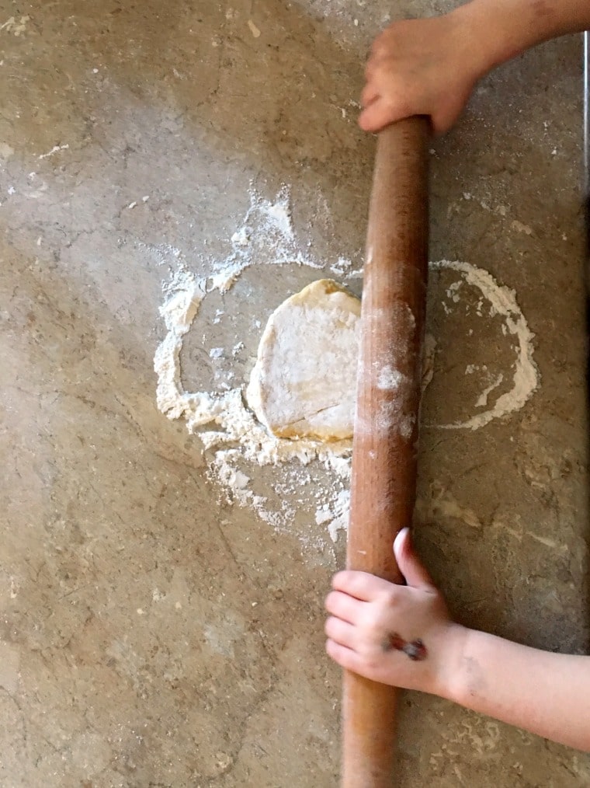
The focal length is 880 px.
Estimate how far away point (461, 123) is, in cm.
59.3
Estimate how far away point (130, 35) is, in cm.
60.5
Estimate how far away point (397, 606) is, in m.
0.506
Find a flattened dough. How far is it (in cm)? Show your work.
Position in the image: (309, 366)
Endpoints: (295, 437), (327, 279)
Apparent span = sqrt((327 - 295)^2 + (437 - 279)^2) = 161 px
Real span: about 10.3 cm
Distance = focal length * real span / apparent span = 880 * 10.3 / 161 = 56.3 cm
